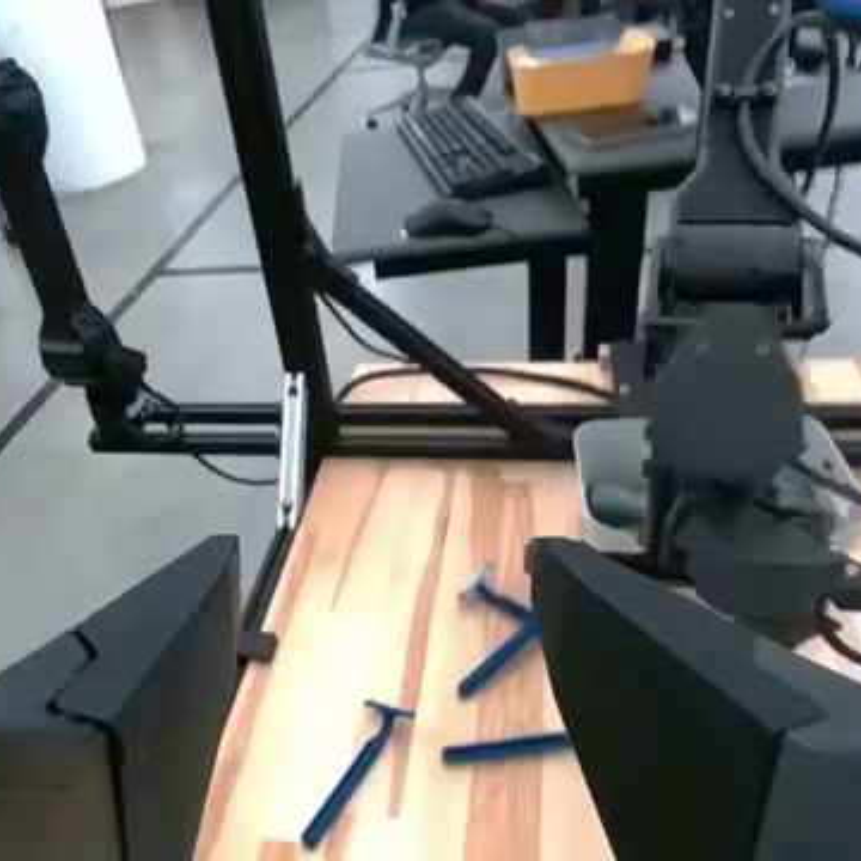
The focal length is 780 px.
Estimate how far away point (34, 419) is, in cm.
276.9
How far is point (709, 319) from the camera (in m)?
0.336
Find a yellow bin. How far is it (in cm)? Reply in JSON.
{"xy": [577, 84], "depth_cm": 114.3}
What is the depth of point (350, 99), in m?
4.706
